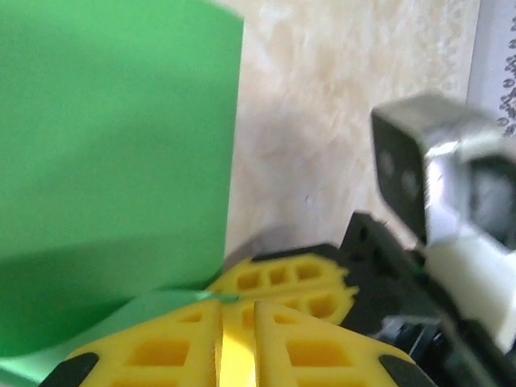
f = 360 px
The planar move that aligns the end effector with the green paper @ (94, 73) is 4.3 cm to the left and 5.6 cm up.
Along where the gripper points, the separation between its tips and the green paper @ (94, 73) is 3.9 cm.
